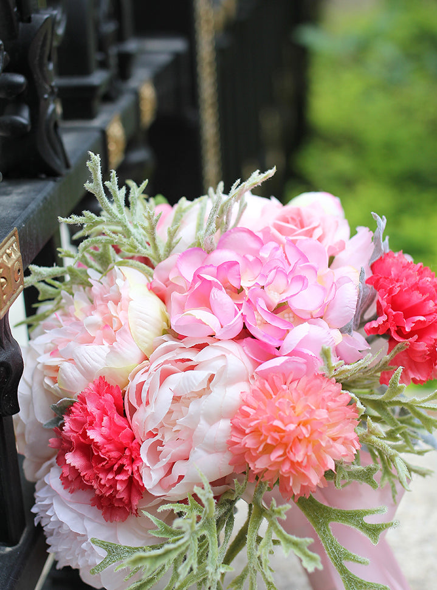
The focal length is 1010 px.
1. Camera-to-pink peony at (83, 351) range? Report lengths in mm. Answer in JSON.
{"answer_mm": 524}
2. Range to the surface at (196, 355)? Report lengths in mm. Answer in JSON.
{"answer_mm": 508}
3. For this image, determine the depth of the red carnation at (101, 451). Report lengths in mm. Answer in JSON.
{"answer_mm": 504}
